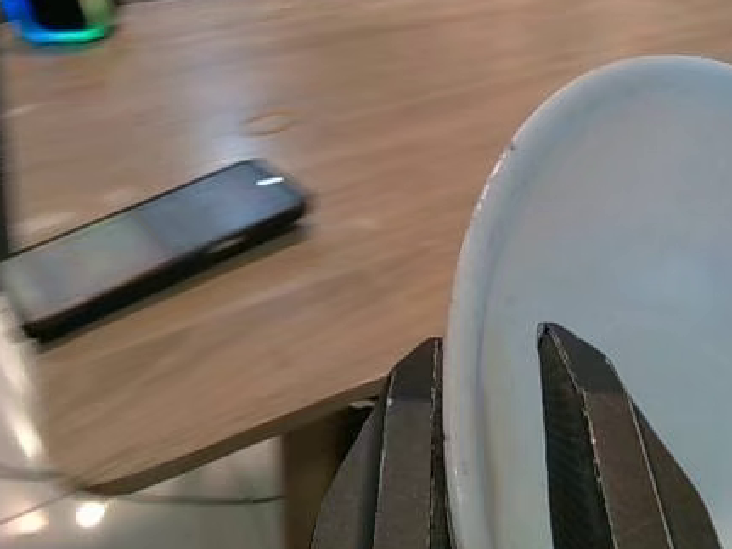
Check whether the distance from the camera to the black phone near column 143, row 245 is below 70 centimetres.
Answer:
Yes.
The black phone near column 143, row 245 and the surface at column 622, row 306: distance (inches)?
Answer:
10.4 inches.
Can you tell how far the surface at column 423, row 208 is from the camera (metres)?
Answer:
0.399 metres.
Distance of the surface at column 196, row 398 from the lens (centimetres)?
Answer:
27.4 centimetres.
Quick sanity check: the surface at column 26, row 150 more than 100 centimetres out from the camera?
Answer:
No.
